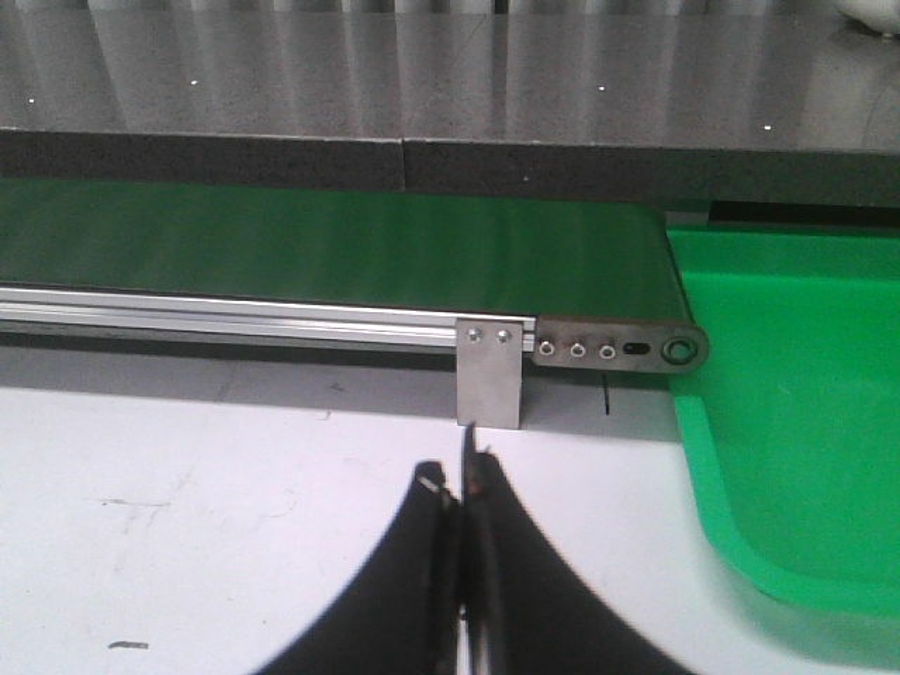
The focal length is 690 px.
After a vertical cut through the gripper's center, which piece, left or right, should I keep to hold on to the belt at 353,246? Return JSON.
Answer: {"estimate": "left"}
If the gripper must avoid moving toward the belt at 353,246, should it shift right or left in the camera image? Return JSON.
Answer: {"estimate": "right"}
